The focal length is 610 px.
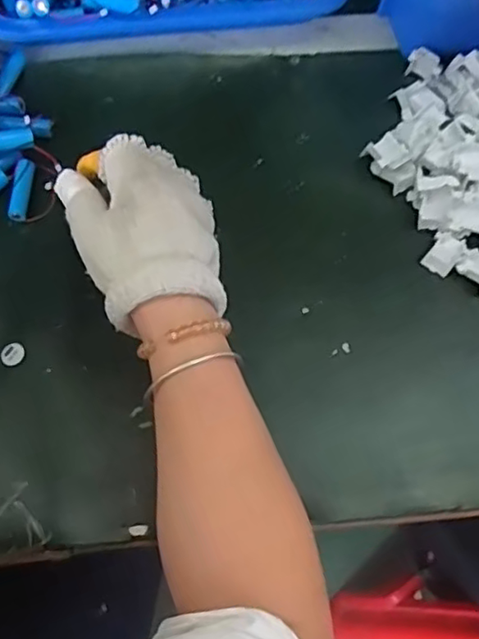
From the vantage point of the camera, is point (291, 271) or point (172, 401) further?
point (291, 271)

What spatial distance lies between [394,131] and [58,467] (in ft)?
1.253

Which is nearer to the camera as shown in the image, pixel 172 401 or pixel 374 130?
pixel 172 401

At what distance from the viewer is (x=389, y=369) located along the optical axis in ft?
1.524

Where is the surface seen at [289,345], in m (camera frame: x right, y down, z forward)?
(0.032, 0.022, 0.454)

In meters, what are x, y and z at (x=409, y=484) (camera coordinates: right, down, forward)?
(0.110, 0.114, 0.423)

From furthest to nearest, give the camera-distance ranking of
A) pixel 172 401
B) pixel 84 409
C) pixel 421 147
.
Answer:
1. pixel 421 147
2. pixel 84 409
3. pixel 172 401

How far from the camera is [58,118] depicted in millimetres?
500

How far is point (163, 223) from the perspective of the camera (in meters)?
0.370

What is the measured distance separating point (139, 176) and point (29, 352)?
143 millimetres

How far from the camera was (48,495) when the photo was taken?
1.224 ft

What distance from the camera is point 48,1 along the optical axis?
1.692 feet

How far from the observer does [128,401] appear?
0.414m

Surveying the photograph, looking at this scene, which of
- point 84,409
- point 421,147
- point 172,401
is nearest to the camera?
point 172,401

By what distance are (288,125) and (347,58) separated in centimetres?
9.8

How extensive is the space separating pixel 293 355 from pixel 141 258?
0.147 m

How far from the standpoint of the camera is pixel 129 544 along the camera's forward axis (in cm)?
37.3

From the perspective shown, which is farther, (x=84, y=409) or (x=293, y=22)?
(x=293, y=22)

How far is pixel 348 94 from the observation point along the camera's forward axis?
1.871 ft

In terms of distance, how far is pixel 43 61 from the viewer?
0.527 metres

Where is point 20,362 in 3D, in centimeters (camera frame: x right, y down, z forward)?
(-15.6, 3.1, 40.7)

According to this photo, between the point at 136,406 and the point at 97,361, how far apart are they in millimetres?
43

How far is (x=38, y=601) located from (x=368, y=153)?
0.458 meters
